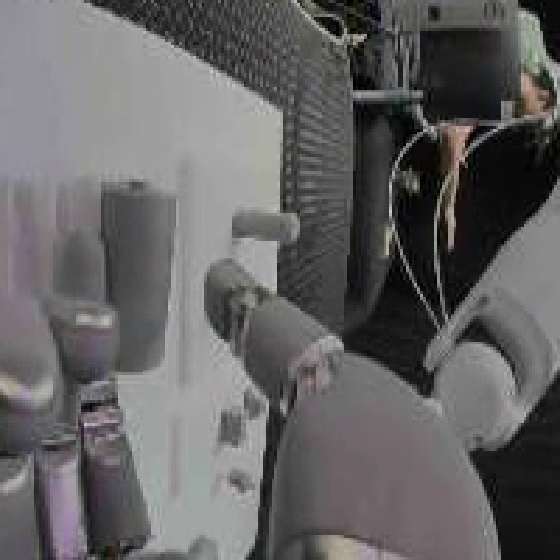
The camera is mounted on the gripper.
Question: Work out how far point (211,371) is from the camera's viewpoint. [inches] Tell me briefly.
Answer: In this image, the depth of point (211,371) is roughly 9.9 inches.

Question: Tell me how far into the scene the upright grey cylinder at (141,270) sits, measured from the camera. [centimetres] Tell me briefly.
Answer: In camera coordinates, the upright grey cylinder at (141,270) has a depth of 14.1 centimetres.

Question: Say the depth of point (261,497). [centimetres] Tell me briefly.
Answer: From where the picture was taken, point (261,497) is about 40.6 centimetres away.

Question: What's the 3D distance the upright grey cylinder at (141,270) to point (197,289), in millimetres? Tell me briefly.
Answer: As the crow flies, the upright grey cylinder at (141,270) to point (197,289) is 81 millimetres.

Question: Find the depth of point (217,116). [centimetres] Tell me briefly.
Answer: From the viewpoint of this photo, point (217,116) is 23.7 centimetres away.

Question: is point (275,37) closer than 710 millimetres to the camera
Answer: yep

